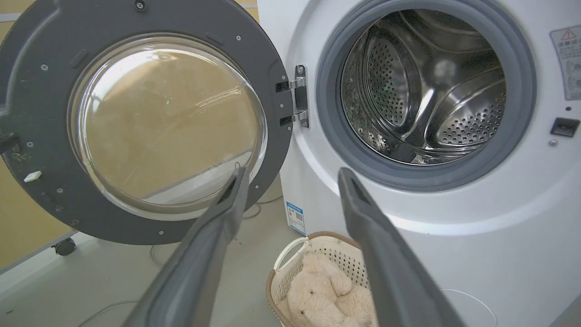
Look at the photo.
I want to know how far the surface at column 145, row 272 is from the grey gasket located at column 513, row 124.
a: 183.3 cm
b: 93.3 cm
b
What's the camera depth reading for the grey gasket located at column 513, row 124?
a: 27.5 cm
b: 58.5 cm
c: 85.3 cm
d: 40.1 cm
a
Based on this photo, what's the distance between the surface at column 173, row 192 and the surface at column 268, row 299?
a: 27.4 cm
b: 19.4 cm
a
Going by depth from the camera, is the surface at column 107, row 264 the nearer one relative to the surface at column 228, row 109?
a: No
b: Yes
a
